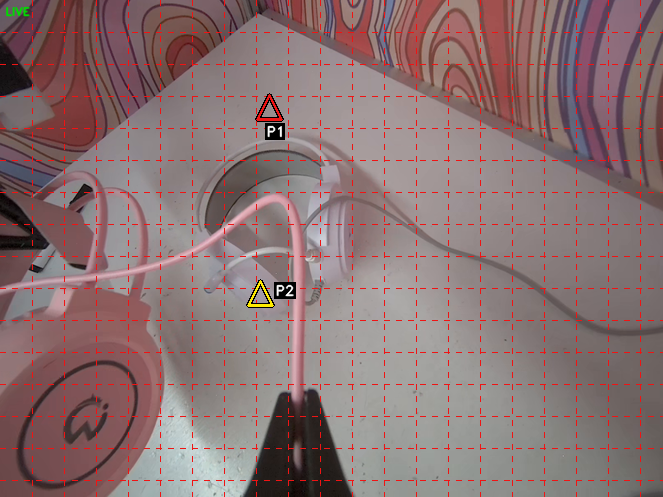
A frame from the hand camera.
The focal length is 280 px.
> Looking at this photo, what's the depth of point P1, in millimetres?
451 mm or so.
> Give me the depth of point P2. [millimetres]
Maybe 243 mm.
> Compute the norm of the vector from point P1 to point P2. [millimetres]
Roughly 332 mm in a straight line.
